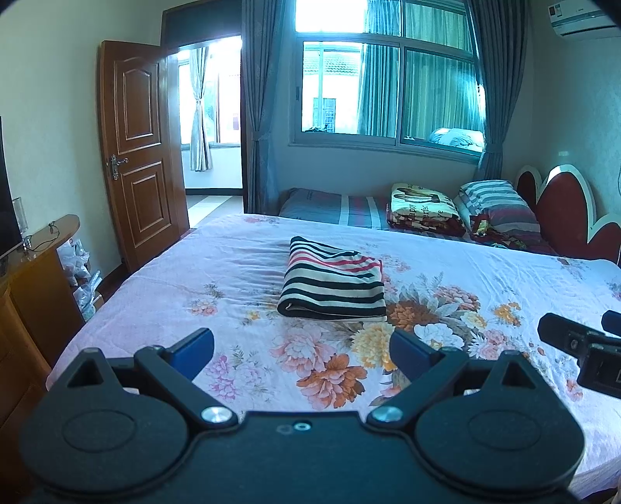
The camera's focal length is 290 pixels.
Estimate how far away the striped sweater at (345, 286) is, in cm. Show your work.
True size ≈ 20.8 cm
Opposite edges: (285, 274), (383, 294)
Size in pixels = √((383 − 285)² + (294 − 274)²) = 100 px
Distance from the camera = focal length × true size / size in pixels = 290 × 20.8 / 100 = 60.3 cm
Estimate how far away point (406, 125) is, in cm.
206.5
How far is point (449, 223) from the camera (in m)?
1.577
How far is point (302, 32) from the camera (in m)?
1.730
